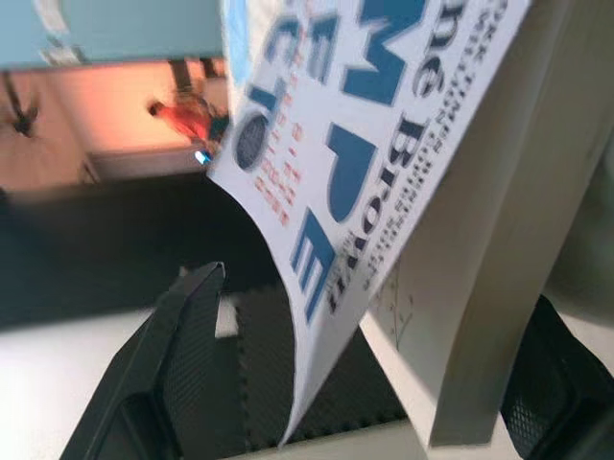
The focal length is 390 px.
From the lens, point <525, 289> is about 7 centimeters away.
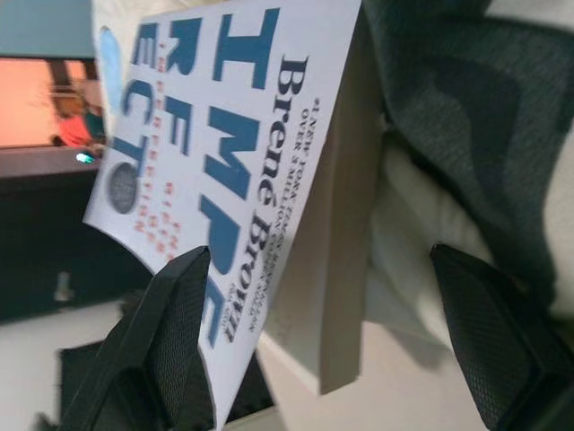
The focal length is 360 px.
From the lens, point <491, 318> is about 8 centimeters away.
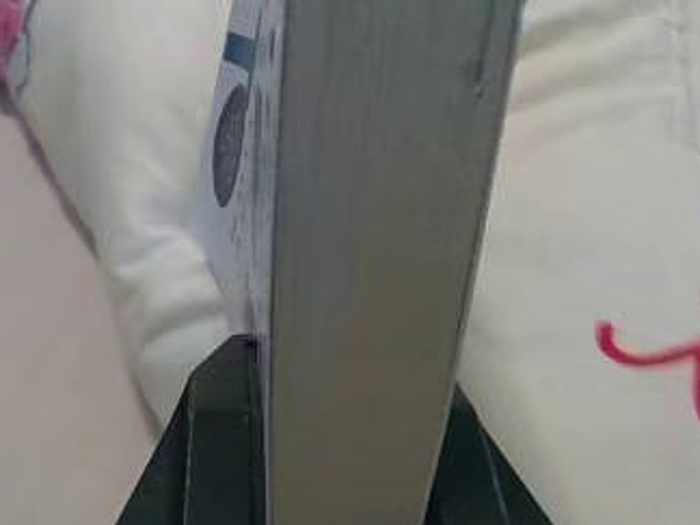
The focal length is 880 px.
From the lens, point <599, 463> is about 18 centimeters away.
